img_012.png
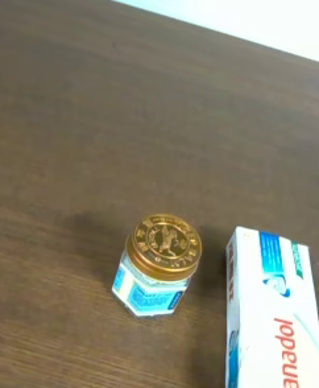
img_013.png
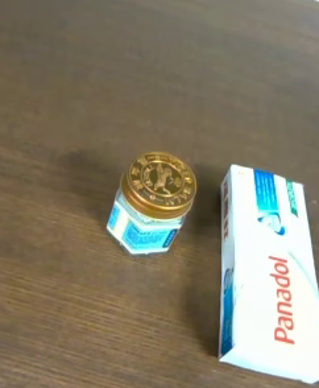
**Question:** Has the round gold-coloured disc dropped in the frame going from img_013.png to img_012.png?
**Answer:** yes

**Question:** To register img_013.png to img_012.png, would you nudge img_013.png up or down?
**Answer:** down

